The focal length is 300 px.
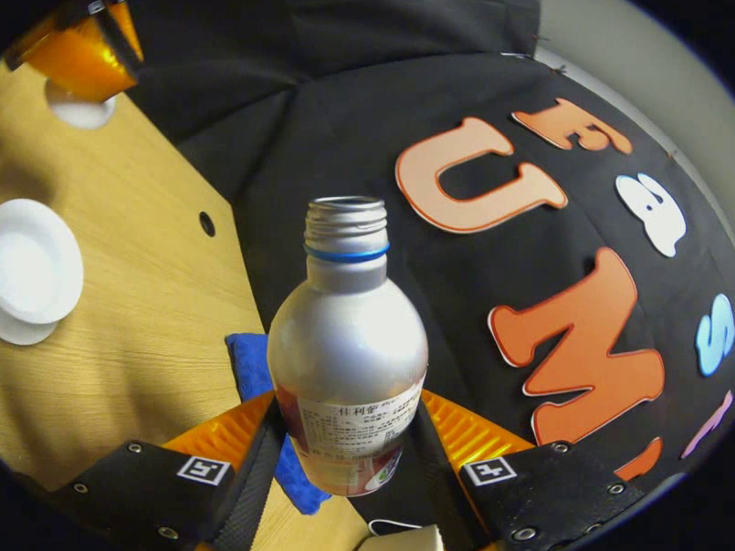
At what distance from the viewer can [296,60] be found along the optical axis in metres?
0.57

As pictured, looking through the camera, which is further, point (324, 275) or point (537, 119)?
point (537, 119)

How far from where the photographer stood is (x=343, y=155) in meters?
0.61

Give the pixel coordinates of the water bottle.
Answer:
(348, 342)

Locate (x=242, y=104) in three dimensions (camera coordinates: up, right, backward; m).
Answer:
(0.536, -0.336, -0.625)

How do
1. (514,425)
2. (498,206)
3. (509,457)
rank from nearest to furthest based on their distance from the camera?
1. (509,457)
2. (514,425)
3. (498,206)

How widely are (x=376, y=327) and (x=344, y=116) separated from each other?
0.72 m

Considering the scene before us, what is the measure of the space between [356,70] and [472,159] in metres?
0.48

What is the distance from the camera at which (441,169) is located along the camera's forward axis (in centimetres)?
55.7

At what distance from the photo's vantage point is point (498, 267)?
0.46 m

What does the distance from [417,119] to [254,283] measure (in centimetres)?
57.7

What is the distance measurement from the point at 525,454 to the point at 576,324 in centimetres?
44.7

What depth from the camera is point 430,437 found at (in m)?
0.10

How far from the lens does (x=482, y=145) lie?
1.867 ft

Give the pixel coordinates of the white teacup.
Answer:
[24, 268]

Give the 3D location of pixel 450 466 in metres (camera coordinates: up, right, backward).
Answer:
(-0.073, 0.030, -0.076)

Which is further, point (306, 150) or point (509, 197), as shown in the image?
point (306, 150)

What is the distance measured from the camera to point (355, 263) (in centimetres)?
8.7

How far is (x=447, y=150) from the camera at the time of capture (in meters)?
0.57
